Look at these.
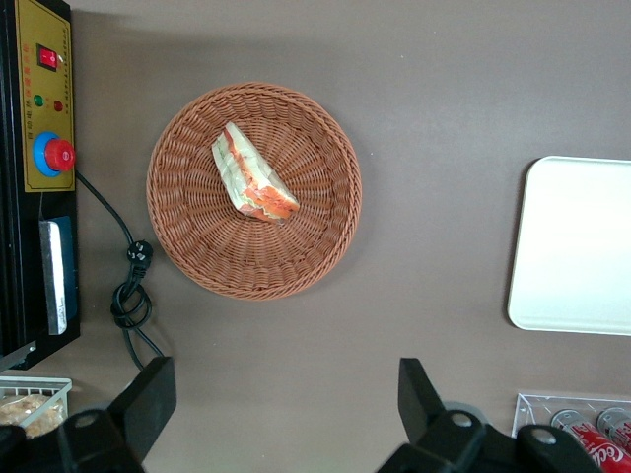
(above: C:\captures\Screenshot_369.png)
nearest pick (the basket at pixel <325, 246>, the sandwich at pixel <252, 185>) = sandwich
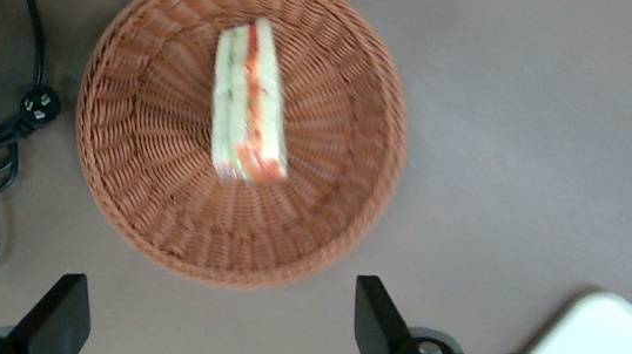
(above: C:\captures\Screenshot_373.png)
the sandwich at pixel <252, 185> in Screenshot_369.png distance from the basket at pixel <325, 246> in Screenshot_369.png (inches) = 6.1
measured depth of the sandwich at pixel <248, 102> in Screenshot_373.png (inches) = 13.8
